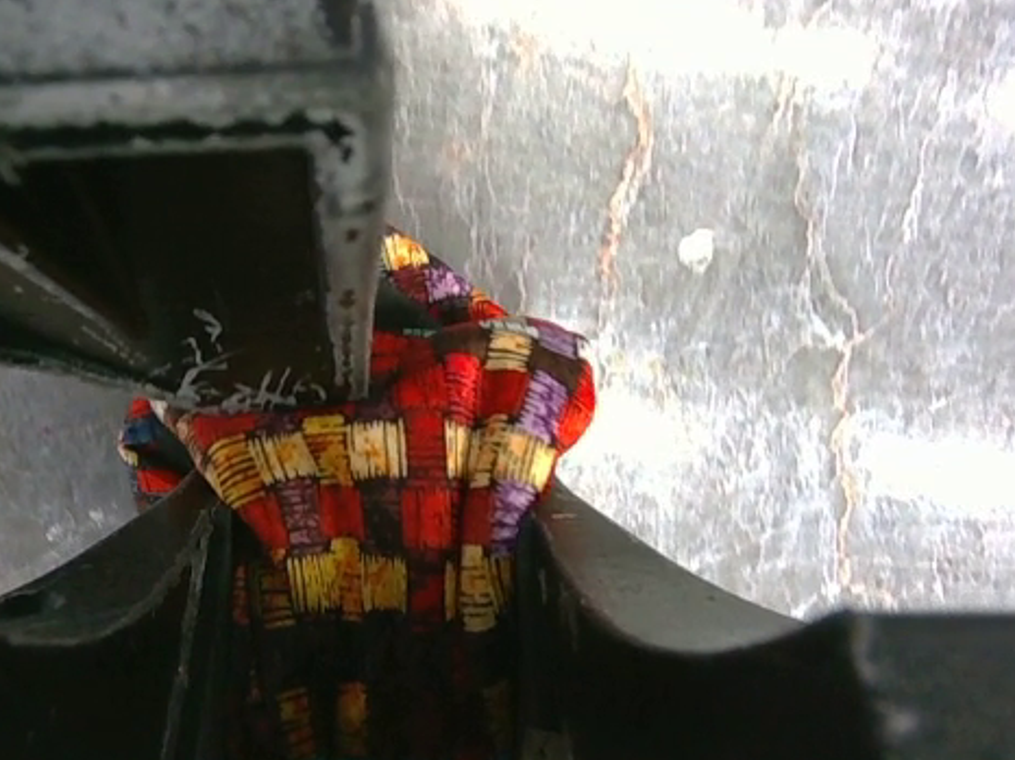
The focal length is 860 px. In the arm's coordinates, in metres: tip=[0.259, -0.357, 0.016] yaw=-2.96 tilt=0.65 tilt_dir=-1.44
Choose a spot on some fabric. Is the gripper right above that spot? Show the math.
Fabric: at (384, 504)
Spot straight below the gripper: (380, 441)
Gap right in the image ≈ 0.000 m
Gap up in the image ≈ 0.007 m, after correcting for the viewing angle (in raw pixels, the point is below the landing spot)
Image right, in the arm's axes = (cos(yaw), sin(yaw)) = (cos(-2.96), sin(-2.96)) = (-0.984, -0.181)
Image up, in the arm's axes = (-sin(yaw), cos(yaw)) = (0.181, -0.984)
Move = gap right * image right + gap up * image up = 0.000 * (-0.984, -0.181) + 0.007 * (0.181, -0.984) = (0.001, -0.007) m
Target = tip + move = (0.259, -0.357) + (0.001, -0.007) = (0.260, -0.364) m
Length of the move = sqrt(0.001^2 + (-0.007)^2) = 0.007 m
Lined up (within 0.02 m)? 0.007 < 0.02, so yes
